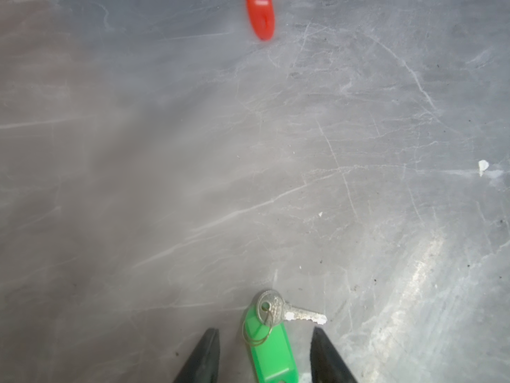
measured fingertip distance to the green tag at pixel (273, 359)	0.050 m
